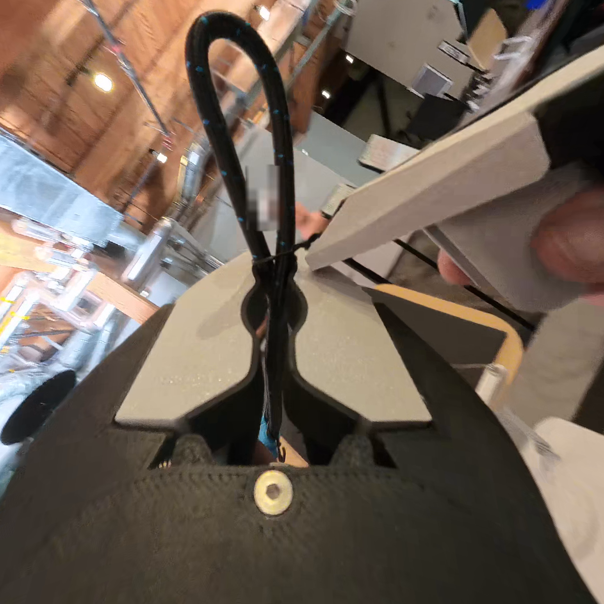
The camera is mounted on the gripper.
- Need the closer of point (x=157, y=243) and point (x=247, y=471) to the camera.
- point (x=247, y=471)
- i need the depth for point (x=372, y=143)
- approximately 1.69 m
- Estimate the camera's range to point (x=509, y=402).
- approximately 0.61 m
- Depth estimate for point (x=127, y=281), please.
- approximately 2.84 m
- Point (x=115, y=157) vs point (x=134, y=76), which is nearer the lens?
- point (x=134, y=76)
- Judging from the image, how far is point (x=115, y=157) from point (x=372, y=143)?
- approximately 2.42 m
